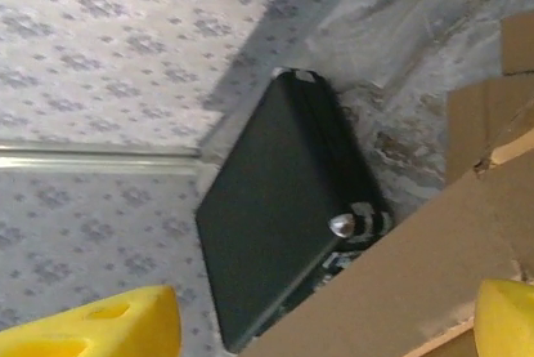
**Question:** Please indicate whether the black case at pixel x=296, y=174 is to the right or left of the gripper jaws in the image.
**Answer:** left

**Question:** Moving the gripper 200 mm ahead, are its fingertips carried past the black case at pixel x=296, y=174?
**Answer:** nope

